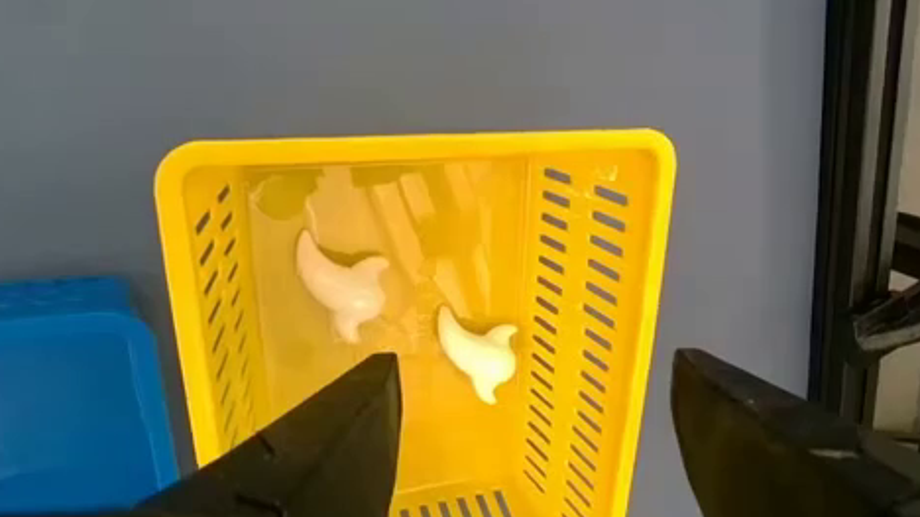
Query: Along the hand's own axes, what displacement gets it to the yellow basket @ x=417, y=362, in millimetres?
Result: left 29, then down 45, then forward 94
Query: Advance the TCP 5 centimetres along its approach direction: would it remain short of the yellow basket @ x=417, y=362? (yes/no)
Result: yes
